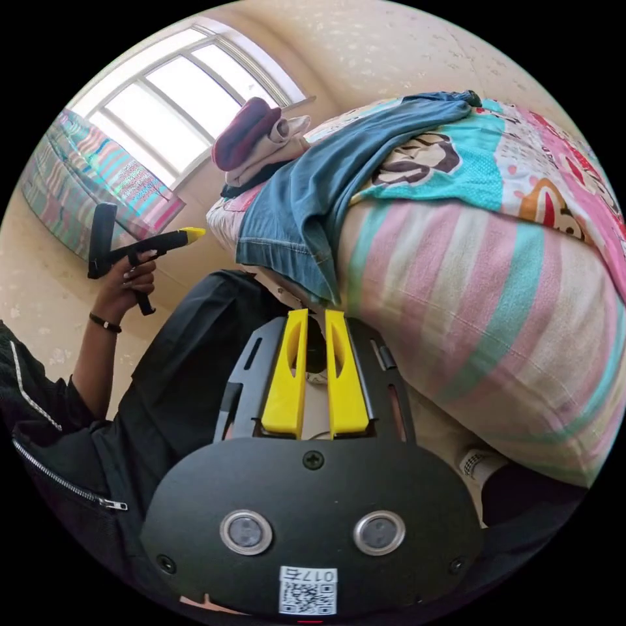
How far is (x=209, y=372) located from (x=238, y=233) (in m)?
0.28

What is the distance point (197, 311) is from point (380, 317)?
0.33 meters

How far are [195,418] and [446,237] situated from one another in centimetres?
33.8

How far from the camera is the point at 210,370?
26.6 centimetres

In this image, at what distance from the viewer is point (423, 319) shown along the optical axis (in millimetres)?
121

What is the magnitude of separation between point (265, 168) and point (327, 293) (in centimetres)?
51.5

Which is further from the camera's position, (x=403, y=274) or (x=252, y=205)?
(x=252, y=205)

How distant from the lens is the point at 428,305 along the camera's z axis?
0.368 feet

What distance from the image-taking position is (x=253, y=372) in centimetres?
7.8

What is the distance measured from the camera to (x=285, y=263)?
0.24 meters

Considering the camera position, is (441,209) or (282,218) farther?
(282,218)

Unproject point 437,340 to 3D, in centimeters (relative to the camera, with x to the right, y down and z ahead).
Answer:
(9.2, 1.5, 11.9)

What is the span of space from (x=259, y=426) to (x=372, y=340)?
68 millimetres

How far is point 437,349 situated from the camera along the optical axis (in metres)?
0.12

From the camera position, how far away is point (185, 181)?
2.936 feet

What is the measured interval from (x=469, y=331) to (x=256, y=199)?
0.41 m

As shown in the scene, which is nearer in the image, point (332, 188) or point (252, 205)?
point (332, 188)

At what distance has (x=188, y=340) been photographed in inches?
10.88

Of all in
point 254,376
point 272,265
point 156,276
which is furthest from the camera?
point 156,276

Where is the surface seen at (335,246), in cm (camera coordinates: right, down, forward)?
(2.2, -7.3, 17.3)

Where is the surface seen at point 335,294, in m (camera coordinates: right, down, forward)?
(0.022, -0.025, 0.184)

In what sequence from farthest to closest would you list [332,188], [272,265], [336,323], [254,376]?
[272,265], [332,188], [336,323], [254,376]

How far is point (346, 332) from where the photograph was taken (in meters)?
0.10
